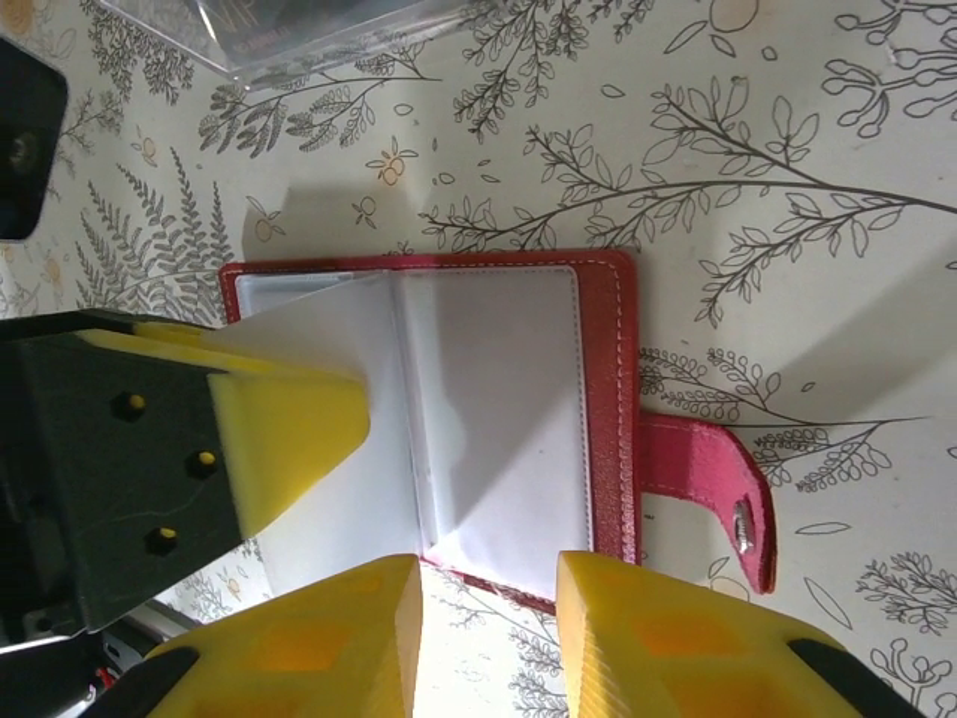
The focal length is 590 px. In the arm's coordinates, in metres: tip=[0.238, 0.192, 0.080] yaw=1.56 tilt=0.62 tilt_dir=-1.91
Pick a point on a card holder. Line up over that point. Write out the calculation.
Card holder: at (612, 406)
Where the gripper would land: (628, 451)
Gap right in the picture ~ -0.004 m
Gap up in the picture ~ 0.011 m
Picture right, in the arm's axes = (cos(yaw), sin(yaw)) = (cos(1.56), sin(1.56)) = (0.011, 1.000)
Picture up, in the arm's axes = (-sin(yaw), cos(yaw)) = (-1.000, 0.011)
Move = gap right * picture right + gap up * picture up = -0.004 * (0.011, 1.000) + 0.011 * (-1.000, 0.011) = (-0.011, -0.004) m
New position = tip + move = (0.238, 0.192) + (-0.011, -0.004) = (0.227, 0.188) m
Length of the move = sqrt((-0.011)**2 + (-0.004)**2) = 0.012 m
Lined up to begin with (within 0.02 m)? 0.012 < 0.02, so yes
